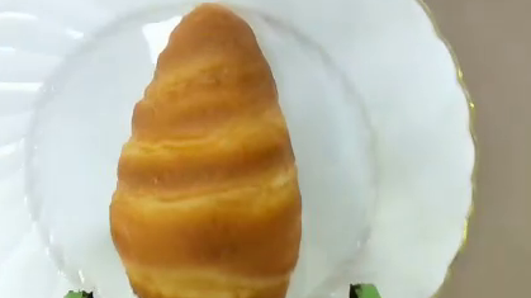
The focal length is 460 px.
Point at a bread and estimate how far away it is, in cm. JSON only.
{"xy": [207, 199], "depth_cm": 14.0}
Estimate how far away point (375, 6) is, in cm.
14.5
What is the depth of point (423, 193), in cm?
16.6
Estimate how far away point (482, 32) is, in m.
0.153
